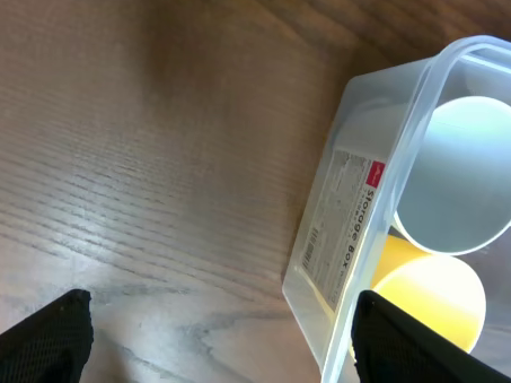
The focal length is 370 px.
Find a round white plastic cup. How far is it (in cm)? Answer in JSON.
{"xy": [468, 180], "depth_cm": 20.6}
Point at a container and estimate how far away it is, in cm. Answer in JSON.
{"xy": [483, 67], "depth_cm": 16.0}
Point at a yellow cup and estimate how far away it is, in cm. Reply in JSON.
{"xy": [429, 283], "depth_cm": 19.5}
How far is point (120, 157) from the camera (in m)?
0.231
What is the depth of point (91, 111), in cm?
22.2
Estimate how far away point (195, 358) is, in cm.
27.2
